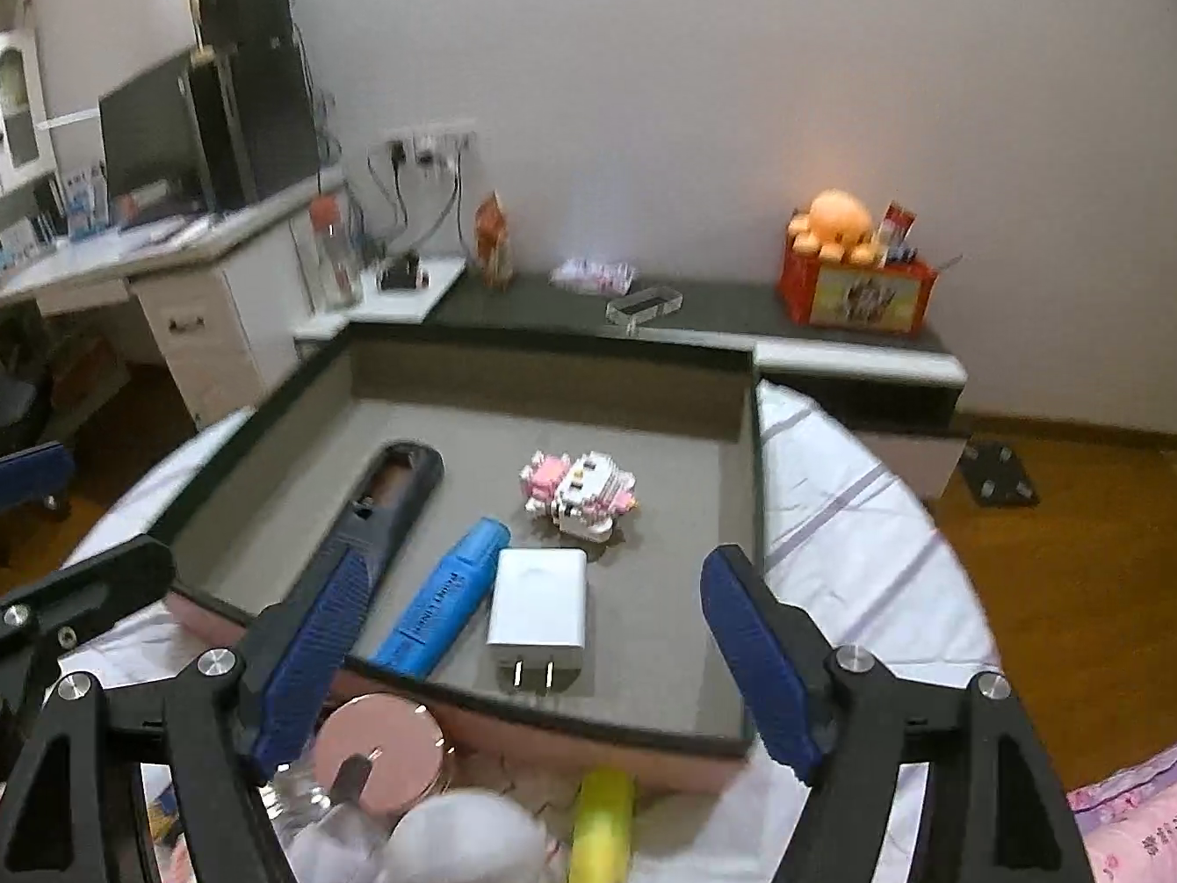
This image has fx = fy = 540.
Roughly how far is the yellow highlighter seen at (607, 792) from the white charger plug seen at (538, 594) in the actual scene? The real-world distance between the yellow highlighter seen at (607, 792) and the white charger plug seen at (538, 594) is approximately 8.9 centimeters.
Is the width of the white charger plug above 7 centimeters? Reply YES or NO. NO
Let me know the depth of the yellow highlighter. The distance from the camera to the yellow highlighter is 15.3 centimeters.
